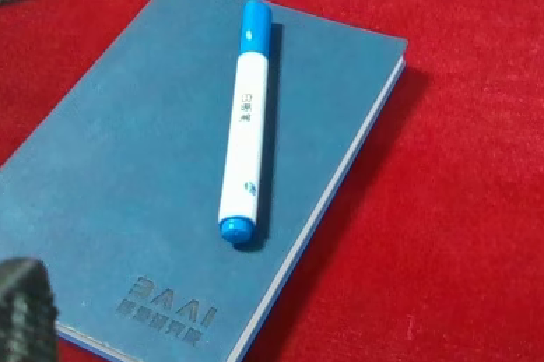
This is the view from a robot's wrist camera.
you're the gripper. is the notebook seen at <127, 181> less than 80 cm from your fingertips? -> Yes.
